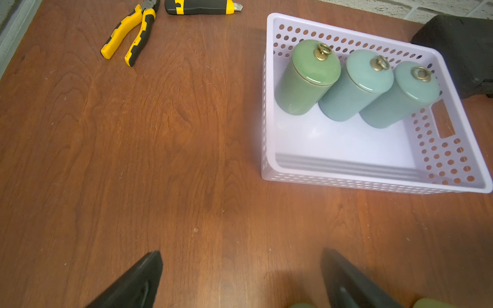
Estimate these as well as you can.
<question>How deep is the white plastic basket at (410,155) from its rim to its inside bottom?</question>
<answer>7.9cm</answer>
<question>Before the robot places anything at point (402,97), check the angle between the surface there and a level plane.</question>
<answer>85 degrees</answer>
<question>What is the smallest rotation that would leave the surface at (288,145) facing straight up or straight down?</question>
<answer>1 degree</answer>
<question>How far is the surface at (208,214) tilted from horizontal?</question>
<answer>0 degrees</answer>
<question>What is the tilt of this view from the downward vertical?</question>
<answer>23 degrees</answer>
